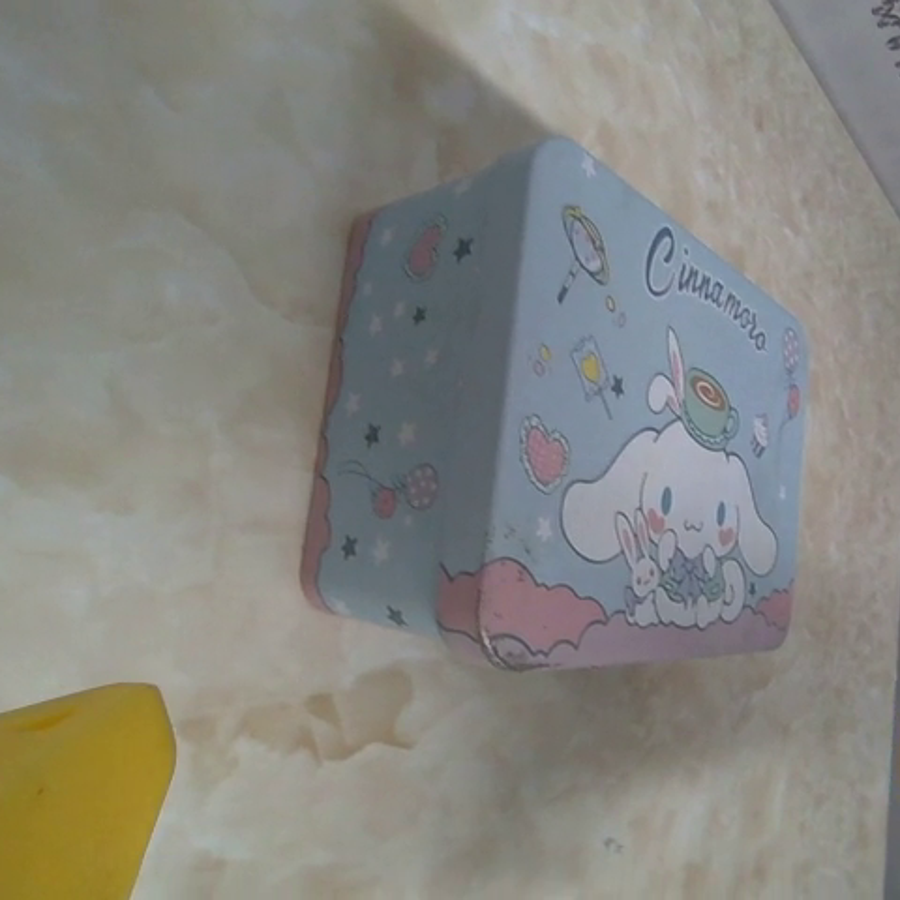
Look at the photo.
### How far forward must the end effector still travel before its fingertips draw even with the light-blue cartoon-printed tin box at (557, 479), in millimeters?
88 mm

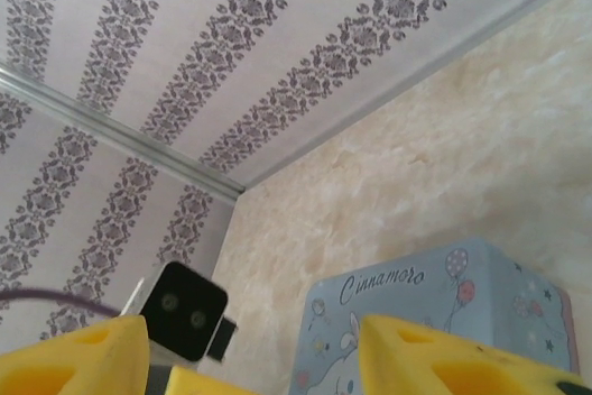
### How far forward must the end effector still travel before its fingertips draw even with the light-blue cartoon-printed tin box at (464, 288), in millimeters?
119 mm

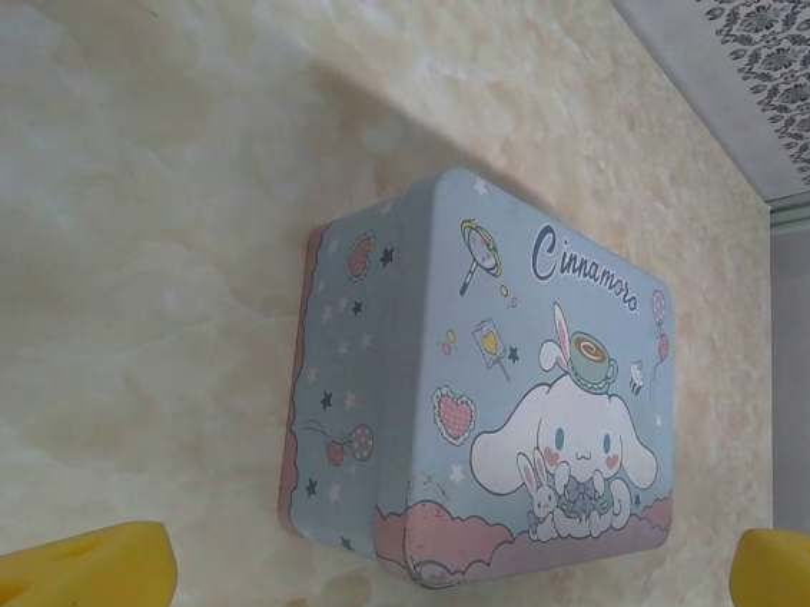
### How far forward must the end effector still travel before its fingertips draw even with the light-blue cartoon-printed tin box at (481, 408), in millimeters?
83 mm

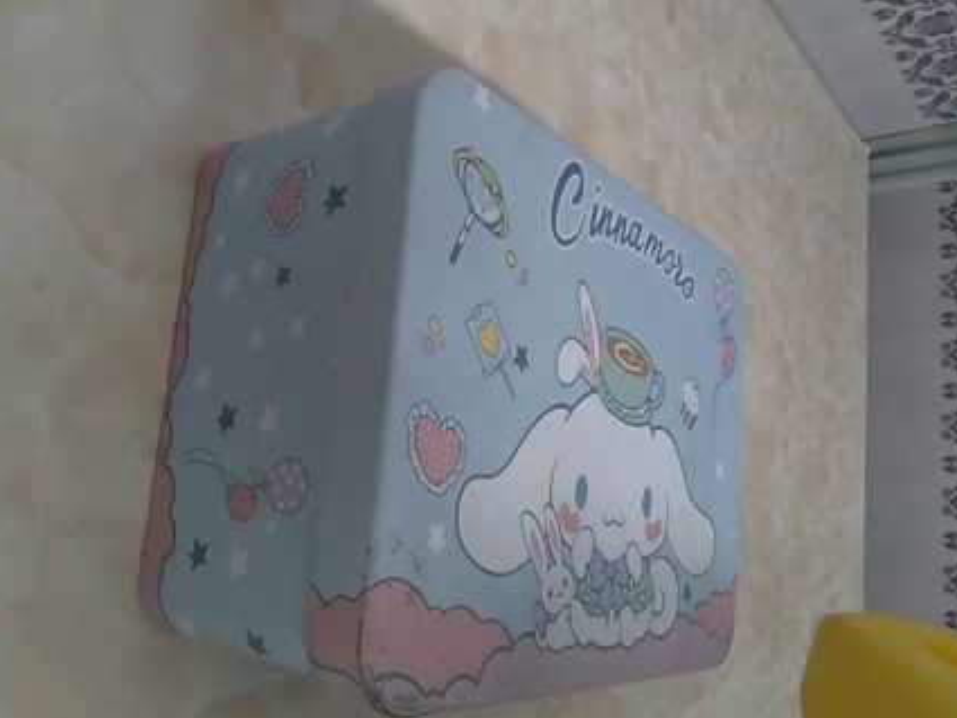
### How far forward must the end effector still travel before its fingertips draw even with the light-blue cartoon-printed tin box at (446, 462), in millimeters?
76 mm

